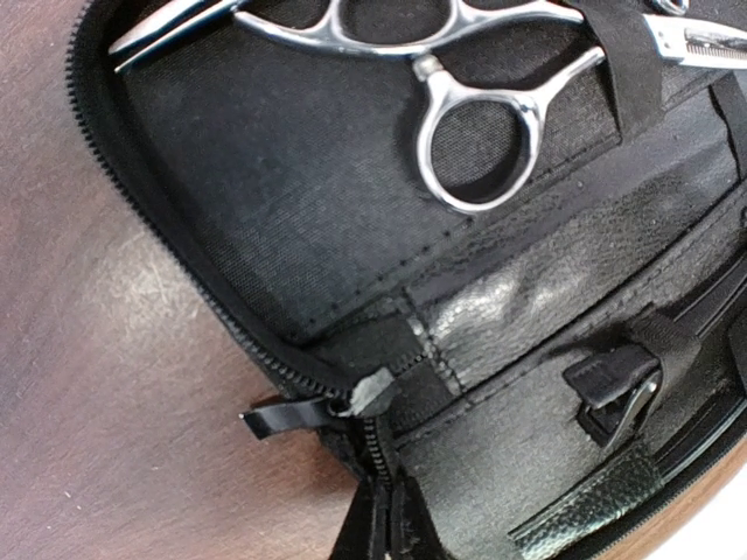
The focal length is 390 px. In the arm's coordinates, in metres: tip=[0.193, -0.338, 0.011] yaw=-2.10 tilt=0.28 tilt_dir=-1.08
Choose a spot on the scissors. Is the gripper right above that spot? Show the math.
Scissors: pixel (675, 34)
Spot straight below the gripper: (387, 495)
Error right in the picture ≈ 0.072 m
Error up in the picture ≈ 0.122 m
Picture right, in the arm's axes = (cos(yaw), sin(yaw)) = (cos(-2.10), sin(-2.10)) = (-0.505, -0.863)
Picture up, in the arm's axes = (-sin(yaw), cos(yaw)) = (0.863, -0.505)
Move = error right · picture right + error up · picture up = 0.072 · (-0.505, -0.863) + 0.122 · (0.863, -0.505) = (0.069, -0.124) m
Goal = tip + move = (0.193, -0.338) + (0.069, -0.124) = (0.262, -0.462) m
Length of the move = √(0.069² + (-0.124)²) = 0.142 m
Lined up (within 0.02 m)? 0.142 ≥ 0.02, so no
